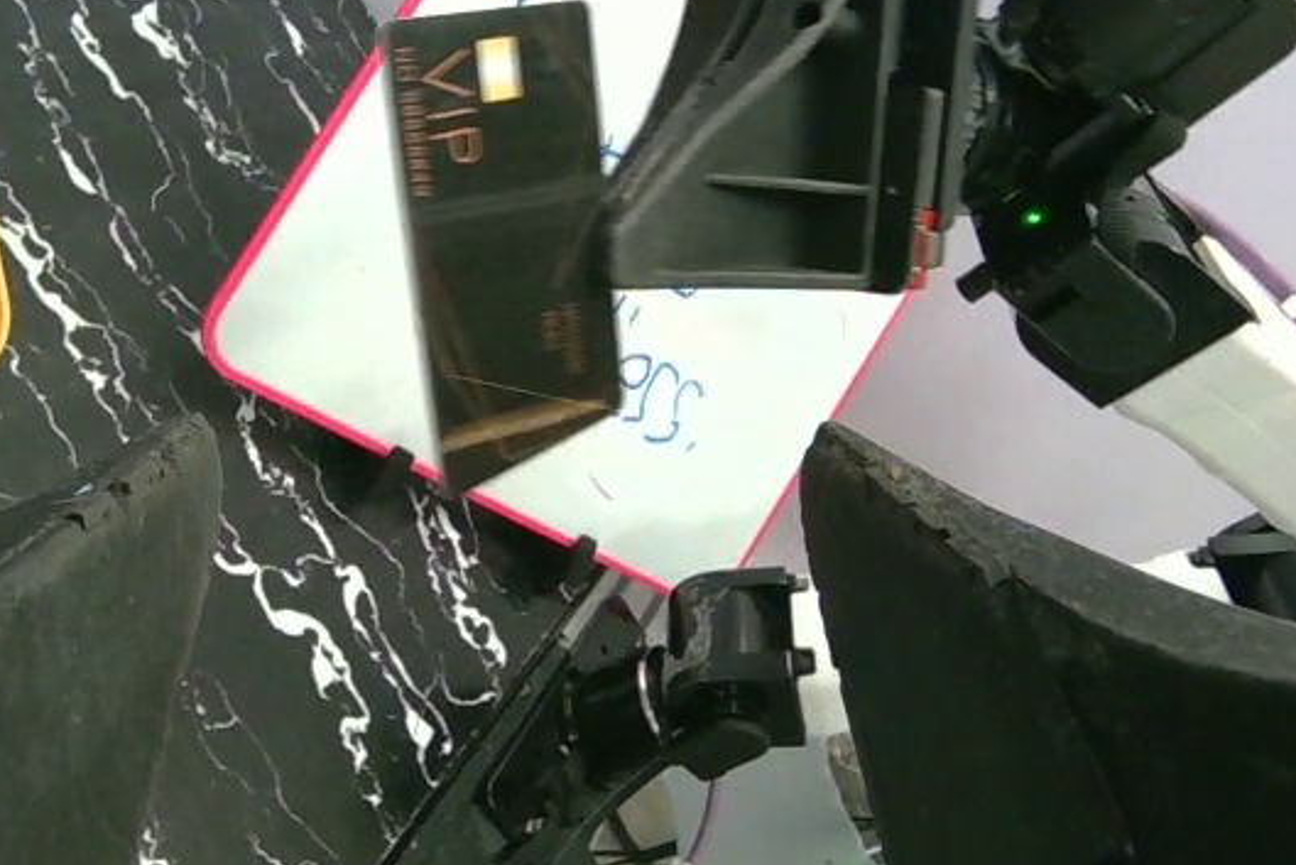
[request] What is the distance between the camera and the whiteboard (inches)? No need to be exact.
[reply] 26 inches
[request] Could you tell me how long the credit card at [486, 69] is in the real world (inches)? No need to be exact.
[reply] 3 inches
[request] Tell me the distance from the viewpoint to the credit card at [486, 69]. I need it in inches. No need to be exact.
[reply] 7 inches
